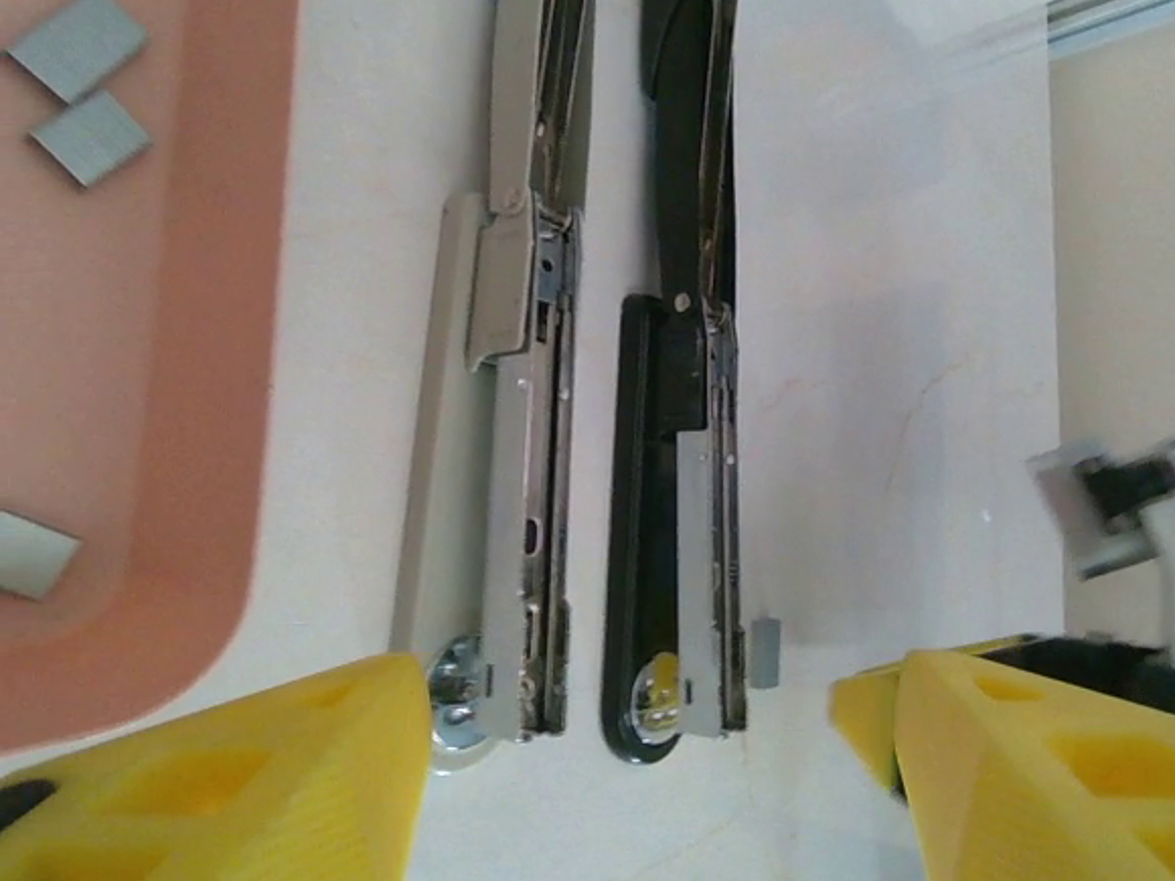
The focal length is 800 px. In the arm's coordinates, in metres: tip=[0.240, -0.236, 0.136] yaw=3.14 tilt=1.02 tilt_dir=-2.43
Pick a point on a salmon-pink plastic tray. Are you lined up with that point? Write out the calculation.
Salmon-pink plastic tray: at (136, 280)
Where the gripper would land, going straight down: (230, 614)
Offset right in the picture ~ -0.024 m
Offset up in the picture ~ 0.068 m
Picture right, in the arm's axes = (cos(yaw), sin(yaw)) = (cos(3.14), sin(3.14)) = (-1.000, 0.002)
Picture up, in the arm's axes = (-sin(yaw), cos(yaw)) = (-0.002, -1.000)
Move = offset right * picture right + offset up * picture up = -0.024 * (-1.000, 0.002) + 0.068 * (-0.002, -1.000) = (0.024, -0.068) m
Target = tip + move = (0.240, -0.236) + (0.024, -0.068) = (0.264, -0.304) m
Length of the move = sqrt(0.024**2 + (-0.068)**2) = 0.072 m
Lined up (within 0.02 m)? 0.072 >= 0.02, so no
